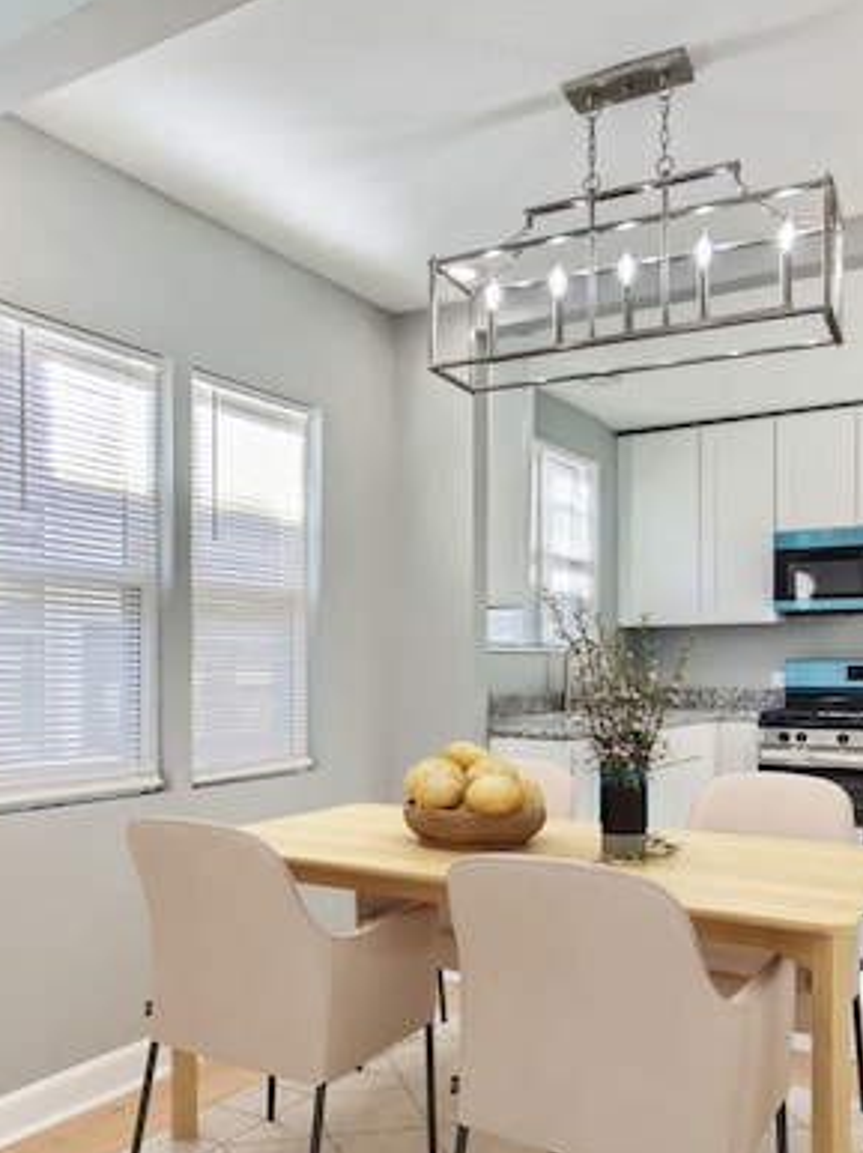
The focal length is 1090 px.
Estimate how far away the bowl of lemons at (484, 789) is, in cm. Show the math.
Opposite edges: (402, 807), (547, 808)
True span: about 31.6 cm
Span in pixels = sqrt((547 - 402)^2 + (808 - 807)^2) = 145 px
Depth = focal length * true span / span in pixels = 1090 * 31.6 / 145 = 237.5 cm
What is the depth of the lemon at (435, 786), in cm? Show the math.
Opposite edges: (404, 783), (467, 783)
True span: about 13.8 cm
Span in pixels = 467 - 404 = 63 px
Depth = focal length * true span / span in pixels = 1090 * 13.8 / 63 = 238.8 cm
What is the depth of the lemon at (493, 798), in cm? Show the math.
Opposite edges: (462, 796), (524, 796)
True span: about 13.5 cm
Span in pixels = 524 - 462 = 62 px
Depth = focal length * true span / span in pixels = 1090 * 13.5 / 62 = 237.3 cm
